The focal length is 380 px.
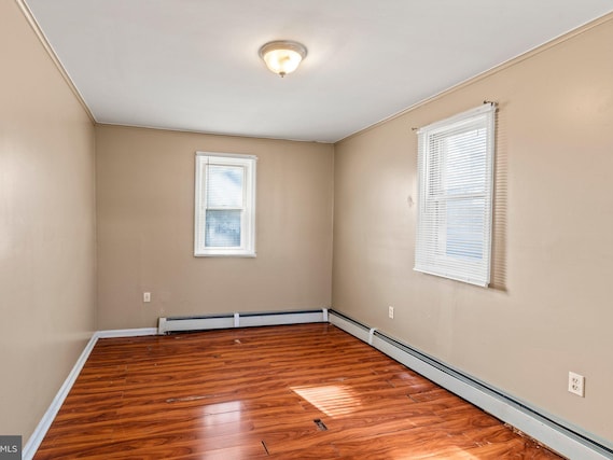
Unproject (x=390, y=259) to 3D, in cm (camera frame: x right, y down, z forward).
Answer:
(88, 30, 398)

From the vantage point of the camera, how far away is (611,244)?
6.76ft

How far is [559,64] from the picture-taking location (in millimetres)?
2331

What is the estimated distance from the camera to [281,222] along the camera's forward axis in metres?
4.98

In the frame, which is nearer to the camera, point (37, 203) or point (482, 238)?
point (37, 203)

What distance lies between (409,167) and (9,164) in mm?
3100

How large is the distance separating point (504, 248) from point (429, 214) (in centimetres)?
83

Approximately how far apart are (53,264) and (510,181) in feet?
10.3

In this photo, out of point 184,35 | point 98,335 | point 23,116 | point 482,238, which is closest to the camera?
point 23,116

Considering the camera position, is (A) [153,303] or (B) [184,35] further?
(A) [153,303]

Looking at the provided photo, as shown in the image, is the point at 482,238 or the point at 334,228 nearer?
the point at 482,238

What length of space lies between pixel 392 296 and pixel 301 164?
2.16 m

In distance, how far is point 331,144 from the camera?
5.20 metres

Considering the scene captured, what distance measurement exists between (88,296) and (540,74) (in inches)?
168

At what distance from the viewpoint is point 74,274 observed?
3109 millimetres

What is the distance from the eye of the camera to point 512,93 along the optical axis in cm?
262

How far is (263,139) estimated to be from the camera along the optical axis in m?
4.86

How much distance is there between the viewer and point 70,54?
2.44 metres

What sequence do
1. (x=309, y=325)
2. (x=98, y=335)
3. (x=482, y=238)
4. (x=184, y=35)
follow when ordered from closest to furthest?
(x=184, y=35) < (x=482, y=238) < (x=98, y=335) < (x=309, y=325)

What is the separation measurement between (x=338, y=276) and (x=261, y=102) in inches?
101

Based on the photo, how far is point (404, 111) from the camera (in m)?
3.71

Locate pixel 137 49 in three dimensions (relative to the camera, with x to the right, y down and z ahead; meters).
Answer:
(-1.09, -1.16, 2.38)

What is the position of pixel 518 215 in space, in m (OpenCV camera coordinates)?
(1.42, -0.09, 2.58)
